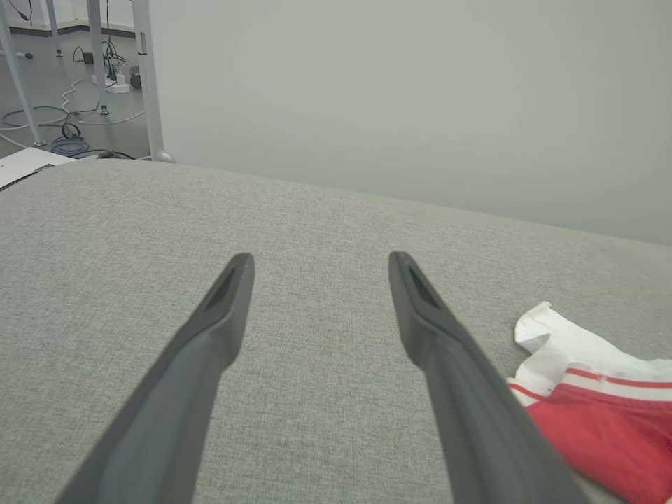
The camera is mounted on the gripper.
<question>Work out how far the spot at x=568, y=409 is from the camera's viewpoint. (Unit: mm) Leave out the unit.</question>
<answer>214</answer>
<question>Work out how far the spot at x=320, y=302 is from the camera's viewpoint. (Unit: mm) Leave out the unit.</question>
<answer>261</answer>
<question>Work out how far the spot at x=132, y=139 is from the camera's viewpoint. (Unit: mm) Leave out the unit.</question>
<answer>1209</answer>
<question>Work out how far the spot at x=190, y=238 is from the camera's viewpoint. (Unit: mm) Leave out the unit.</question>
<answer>290</answer>
